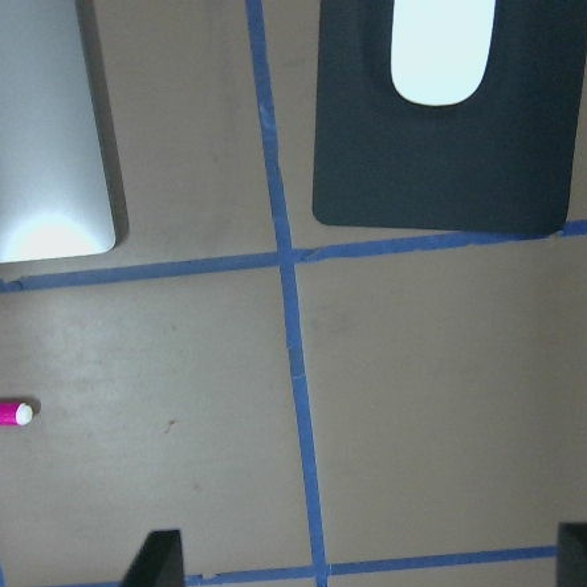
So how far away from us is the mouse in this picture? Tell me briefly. Its depth is about 14.8 inches.
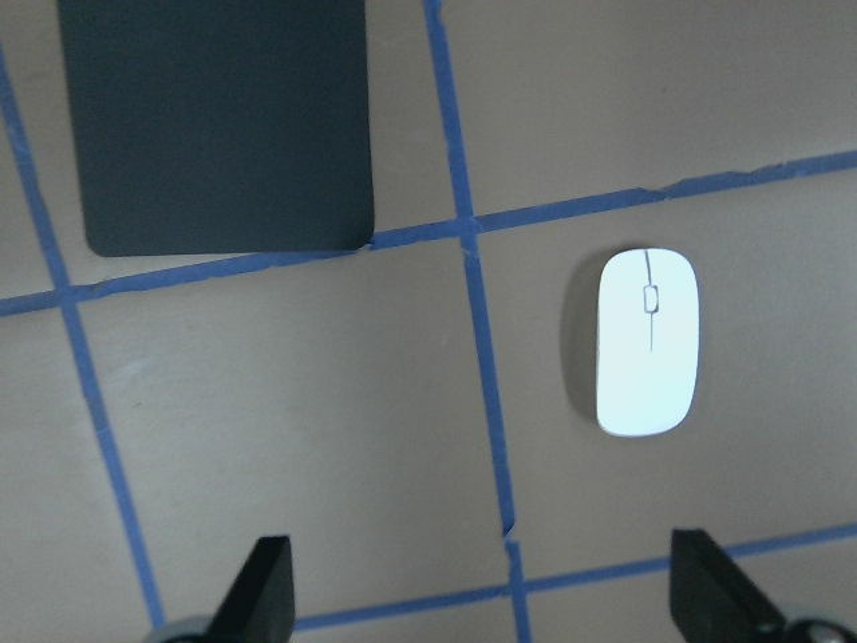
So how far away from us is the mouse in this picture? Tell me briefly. Its depth is about 14.1 inches.
